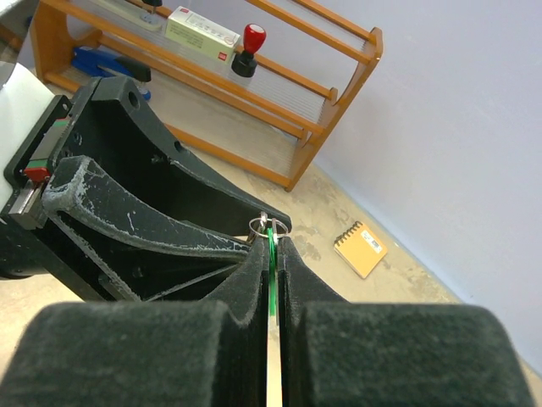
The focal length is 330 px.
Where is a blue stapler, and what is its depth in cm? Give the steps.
Location: (96, 63)
Opposite edges: (74, 50), (147, 82)
Span in pixels = √((147 - 74)² + (82 - 50)²) = 80 px
True span ≈ 14.7 cm
Depth = focal length × true span / span in pixels = 330 × 14.7 / 80 = 60.6 cm
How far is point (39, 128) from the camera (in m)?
0.124
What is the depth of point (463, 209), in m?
0.625
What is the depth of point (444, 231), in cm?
66.8
